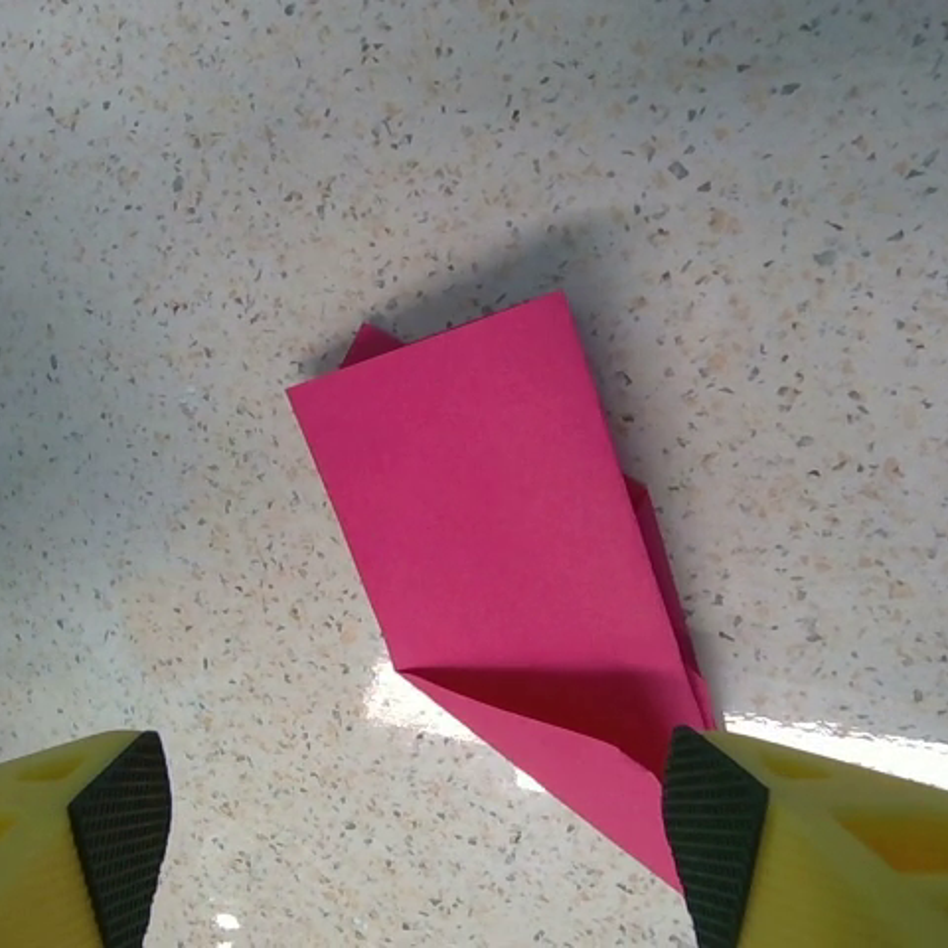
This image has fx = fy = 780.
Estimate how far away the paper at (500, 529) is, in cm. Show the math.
Physical span ≈ 15.6 cm
Endpoints: (427, 341), (626, 850)
Apparent span = √((626 − 427)² + (850 − 341)²) = 547 px
Depth = focal length × physical span ÷ apparent span = 780 × 15.6 ÷ 547 = 22.2 cm
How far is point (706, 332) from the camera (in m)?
0.19
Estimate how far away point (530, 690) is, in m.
0.22
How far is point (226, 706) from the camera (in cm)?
28.3
